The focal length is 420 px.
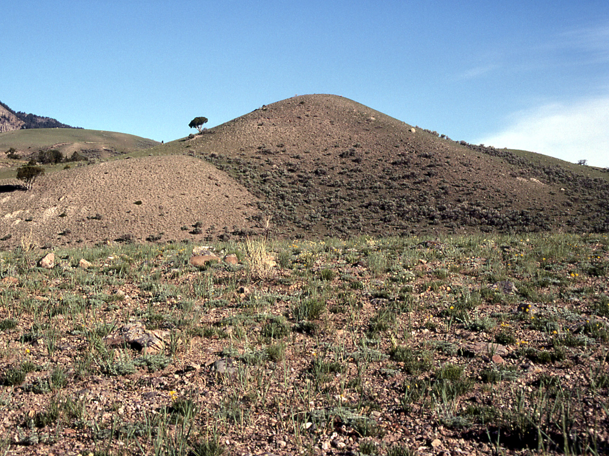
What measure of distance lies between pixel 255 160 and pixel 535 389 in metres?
41.9

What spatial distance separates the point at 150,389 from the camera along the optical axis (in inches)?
185

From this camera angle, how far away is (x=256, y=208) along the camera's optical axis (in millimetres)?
35062

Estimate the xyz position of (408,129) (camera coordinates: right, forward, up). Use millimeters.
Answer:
(12995, 52718, 12416)

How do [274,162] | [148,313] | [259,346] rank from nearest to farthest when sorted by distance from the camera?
[259,346] → [148,313] → [274,162]

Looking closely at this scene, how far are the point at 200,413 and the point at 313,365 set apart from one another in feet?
5.21

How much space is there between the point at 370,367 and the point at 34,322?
208 inches

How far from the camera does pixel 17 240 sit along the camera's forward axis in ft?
85.3

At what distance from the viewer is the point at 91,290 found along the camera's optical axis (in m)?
8.30

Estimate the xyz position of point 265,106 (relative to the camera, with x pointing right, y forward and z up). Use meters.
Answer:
(-5.63, 60.43, 17.66)

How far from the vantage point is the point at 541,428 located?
149 inches

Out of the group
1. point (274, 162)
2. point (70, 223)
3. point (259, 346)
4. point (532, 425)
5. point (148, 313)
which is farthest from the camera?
point (274, 162)

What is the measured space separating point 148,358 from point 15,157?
81.0 meters

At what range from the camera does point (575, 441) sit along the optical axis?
3.44 m

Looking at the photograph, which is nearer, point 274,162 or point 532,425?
point 532,425

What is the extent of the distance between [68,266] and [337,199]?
28423mm

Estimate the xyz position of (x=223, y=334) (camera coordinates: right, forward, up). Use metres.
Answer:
(-1.22, 6.22, -1.60)

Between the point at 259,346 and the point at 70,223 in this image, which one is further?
the point at 70,223

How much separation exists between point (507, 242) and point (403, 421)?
10358 millimetres

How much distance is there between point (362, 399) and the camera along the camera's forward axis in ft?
14.7

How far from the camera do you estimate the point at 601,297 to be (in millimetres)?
7281

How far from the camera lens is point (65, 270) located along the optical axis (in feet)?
32.9
